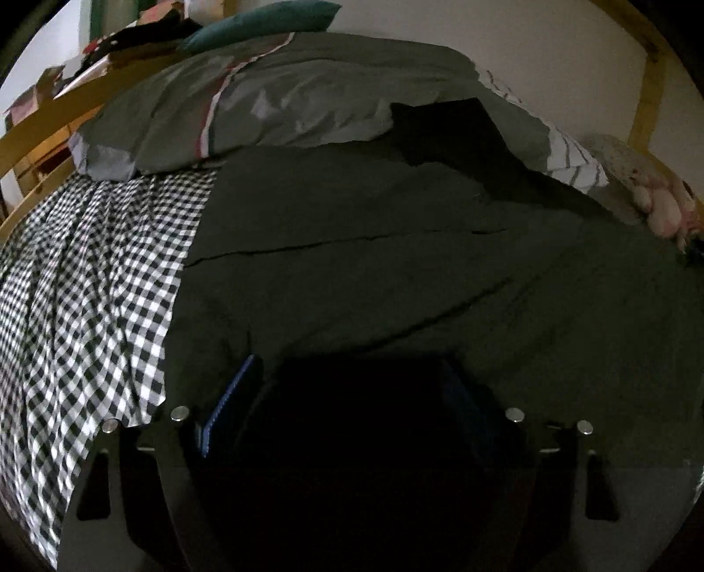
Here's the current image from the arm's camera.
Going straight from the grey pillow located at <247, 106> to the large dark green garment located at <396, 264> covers 31.2 centimeters.
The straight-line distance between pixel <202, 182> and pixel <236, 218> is 18.6 centimeters.
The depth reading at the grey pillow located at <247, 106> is 27.9 centimeters.
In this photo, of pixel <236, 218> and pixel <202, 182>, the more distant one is pixel <202, 182>.
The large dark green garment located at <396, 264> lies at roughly 15.1 centimeters from the camera.
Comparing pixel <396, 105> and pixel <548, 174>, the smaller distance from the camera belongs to pixel <396, 105>.
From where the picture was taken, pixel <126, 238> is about 21.5 centimeters away.
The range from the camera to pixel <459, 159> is 22.3 centimeters.
